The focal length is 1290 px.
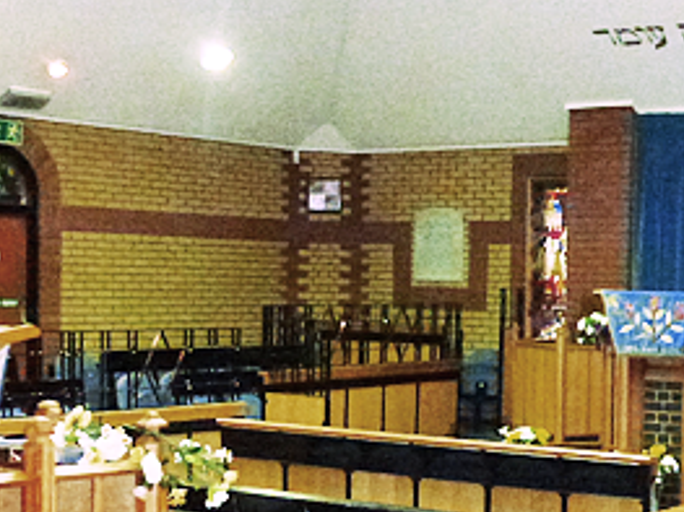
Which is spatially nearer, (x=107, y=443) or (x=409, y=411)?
(x=107, y=443)

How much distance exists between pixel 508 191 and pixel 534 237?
45 centimetres

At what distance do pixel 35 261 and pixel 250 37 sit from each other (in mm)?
2317

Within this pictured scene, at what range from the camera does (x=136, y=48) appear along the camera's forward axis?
30.1 feet

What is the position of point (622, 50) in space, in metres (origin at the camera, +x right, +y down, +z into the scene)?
(1.92, -1.42, 8.71)

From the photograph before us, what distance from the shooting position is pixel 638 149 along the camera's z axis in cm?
947

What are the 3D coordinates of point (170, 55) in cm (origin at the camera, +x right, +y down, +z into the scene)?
(-117, -140, 938)

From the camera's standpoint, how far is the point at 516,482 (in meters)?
5.37

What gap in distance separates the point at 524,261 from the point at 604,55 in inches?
92.8

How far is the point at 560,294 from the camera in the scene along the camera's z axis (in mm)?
10735

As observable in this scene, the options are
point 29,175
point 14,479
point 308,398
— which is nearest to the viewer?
point 14,479

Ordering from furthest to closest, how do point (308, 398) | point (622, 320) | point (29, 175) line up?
point (29, 175)
point (308, 398)
point (622, 320)

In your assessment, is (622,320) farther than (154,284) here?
No

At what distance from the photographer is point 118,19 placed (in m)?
8.81

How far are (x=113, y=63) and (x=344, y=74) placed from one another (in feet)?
6.28

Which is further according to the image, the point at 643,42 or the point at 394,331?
the point at 394,331

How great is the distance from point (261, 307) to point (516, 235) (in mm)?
2353

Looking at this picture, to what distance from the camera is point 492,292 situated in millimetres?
10903

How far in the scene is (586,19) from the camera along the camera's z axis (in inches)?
336

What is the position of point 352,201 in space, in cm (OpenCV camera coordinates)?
(11, -49, 1165)

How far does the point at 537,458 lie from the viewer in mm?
5291

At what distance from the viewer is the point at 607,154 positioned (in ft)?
31.2

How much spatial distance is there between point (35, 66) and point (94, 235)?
5.31 ft
